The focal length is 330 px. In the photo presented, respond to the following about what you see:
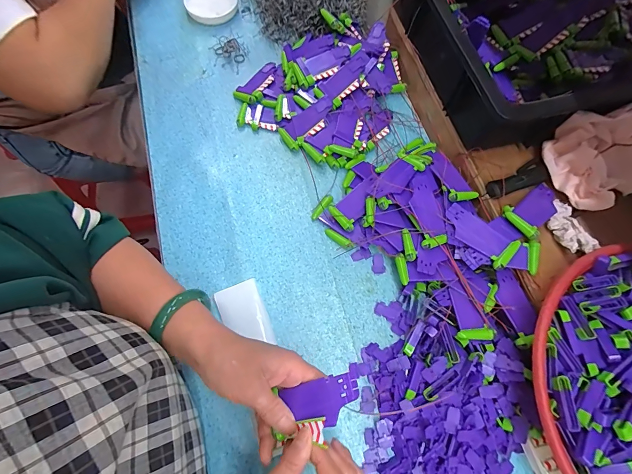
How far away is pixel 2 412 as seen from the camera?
6.64 inches

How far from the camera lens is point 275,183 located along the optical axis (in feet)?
1.558

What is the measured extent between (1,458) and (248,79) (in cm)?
52.6

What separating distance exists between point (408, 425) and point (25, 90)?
65.9 centimetres

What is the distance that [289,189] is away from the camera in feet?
1.554

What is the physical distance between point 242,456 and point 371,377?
166 mm

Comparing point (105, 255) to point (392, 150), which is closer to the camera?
point (105, 255)

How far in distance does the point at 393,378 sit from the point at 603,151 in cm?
39.1

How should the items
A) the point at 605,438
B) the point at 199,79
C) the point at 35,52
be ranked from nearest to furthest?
the point at 605,438 < the point at 35,52 < the point at 199,79

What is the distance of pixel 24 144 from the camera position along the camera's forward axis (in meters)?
0.664

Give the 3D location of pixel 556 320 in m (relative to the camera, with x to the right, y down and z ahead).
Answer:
(0.255, 0.089, 0.347)

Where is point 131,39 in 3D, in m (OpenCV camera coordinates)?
(-0.320, -0.341, 0.562)

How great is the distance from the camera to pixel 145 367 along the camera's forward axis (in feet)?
0.840

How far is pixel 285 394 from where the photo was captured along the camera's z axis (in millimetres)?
301

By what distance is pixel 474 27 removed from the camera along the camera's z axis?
16.14 inches

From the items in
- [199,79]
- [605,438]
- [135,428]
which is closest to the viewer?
[135,428]

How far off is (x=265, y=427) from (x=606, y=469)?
0.309 metres

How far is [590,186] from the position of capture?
1.262ft

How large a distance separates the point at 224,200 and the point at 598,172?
465mm

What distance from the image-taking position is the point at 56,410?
189 millimetres

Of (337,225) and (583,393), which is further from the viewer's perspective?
(337,225)

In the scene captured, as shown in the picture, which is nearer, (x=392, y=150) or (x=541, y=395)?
(x=541, y=395)

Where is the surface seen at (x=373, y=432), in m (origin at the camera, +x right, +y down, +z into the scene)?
(0.065, 0.220, 0.369)
